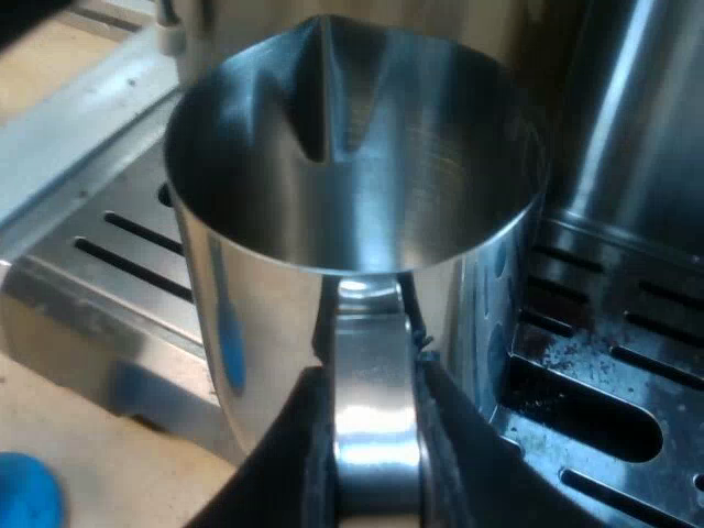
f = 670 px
Input: Estimate the camera's range to the surface at (232, 316). Give it in m.
Output: Around 0.144m.
Input: Estimate the camera's range to the surface at (182, 177). Give it in m.
Output: Around 0.155m.
Input: Estimate the camera's range to the surface at (239, 340). Give it in m.
Output: Around 0.149m.
Input: Estimate the camera's range to the surface at (473, 58). Give it in m.
Output: Around 0.177m.
Input: Estimate the camera's range to the surface at (191, 173). Give it in m.
Output: Around 0.160m.
Input: Estimate the camera's range to the surface at (84, 228). Give it in m.
Output: Around 0.258m.
Input: Length of the straight line joining the surface at (32, 393) and the surface at (191, 173) (m)?
Output: Close to 0.167m.
